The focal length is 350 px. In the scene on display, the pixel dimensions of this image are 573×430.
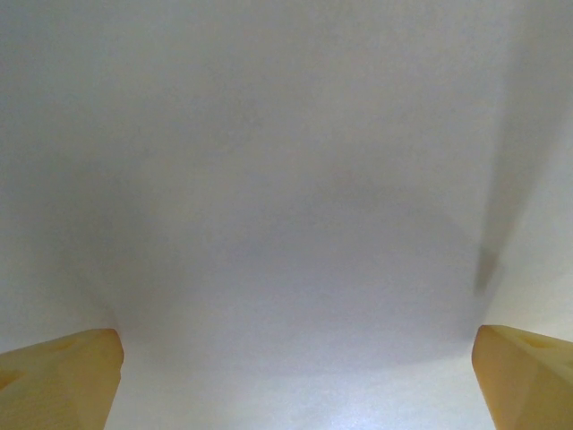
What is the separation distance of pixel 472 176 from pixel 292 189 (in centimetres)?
3.9

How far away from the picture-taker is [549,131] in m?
0.070

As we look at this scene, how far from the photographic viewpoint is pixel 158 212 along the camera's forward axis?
3.14 inches

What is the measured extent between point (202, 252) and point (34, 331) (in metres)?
0.060

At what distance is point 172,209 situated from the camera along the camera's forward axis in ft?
0.260

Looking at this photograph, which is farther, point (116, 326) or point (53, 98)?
point (116, 326)

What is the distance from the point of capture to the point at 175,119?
6.9cm

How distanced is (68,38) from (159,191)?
0.105 feet

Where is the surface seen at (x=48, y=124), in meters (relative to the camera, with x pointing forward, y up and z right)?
(0.070, 0.018, -0.049)

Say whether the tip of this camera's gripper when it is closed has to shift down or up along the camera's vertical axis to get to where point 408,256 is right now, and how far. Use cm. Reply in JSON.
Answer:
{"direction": "up", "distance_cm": 2.5}

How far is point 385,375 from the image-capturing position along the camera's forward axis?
108 mm

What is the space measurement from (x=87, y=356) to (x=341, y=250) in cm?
6.4

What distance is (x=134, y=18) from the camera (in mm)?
60

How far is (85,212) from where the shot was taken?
8.0 centimetres

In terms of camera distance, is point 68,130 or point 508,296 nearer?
point 68,130

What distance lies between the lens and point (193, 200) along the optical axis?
78 millimetres

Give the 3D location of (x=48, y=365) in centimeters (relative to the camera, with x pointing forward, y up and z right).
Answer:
(7.0, -3.0, -4.9)

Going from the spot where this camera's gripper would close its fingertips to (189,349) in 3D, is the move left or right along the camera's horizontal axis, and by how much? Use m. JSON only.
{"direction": "left", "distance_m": 0.031}

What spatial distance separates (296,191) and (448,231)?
0.121 ft

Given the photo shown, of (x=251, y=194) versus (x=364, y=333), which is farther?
(x=364, y=333)

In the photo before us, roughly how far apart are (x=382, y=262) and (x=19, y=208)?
0.086 m

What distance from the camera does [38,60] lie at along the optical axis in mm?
64

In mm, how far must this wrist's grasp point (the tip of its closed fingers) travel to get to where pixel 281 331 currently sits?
7

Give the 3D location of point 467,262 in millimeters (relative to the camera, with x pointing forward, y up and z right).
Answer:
(86, -11, 44)

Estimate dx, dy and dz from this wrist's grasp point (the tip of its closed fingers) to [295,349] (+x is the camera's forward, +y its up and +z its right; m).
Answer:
(0.009, -0.004, 0.000)
